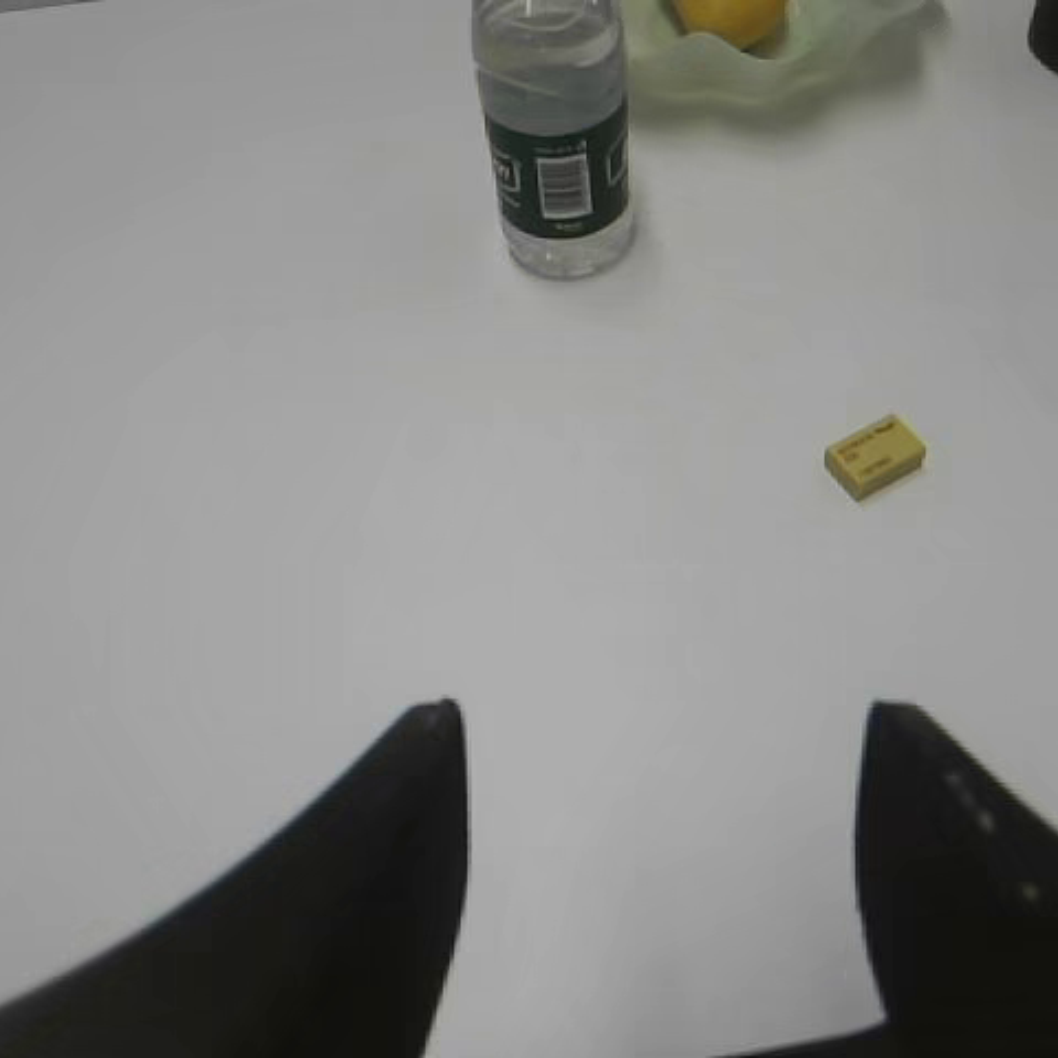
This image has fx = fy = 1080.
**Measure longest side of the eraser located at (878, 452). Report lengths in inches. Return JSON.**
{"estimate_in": 1.4}

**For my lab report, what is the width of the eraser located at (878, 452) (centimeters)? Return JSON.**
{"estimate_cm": 2.2}

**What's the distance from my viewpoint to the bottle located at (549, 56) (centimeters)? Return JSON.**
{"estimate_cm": 39.8}

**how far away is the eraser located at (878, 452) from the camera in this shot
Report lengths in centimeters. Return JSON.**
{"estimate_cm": 41.0}

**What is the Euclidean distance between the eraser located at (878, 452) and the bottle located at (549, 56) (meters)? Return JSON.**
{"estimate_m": 0.190}

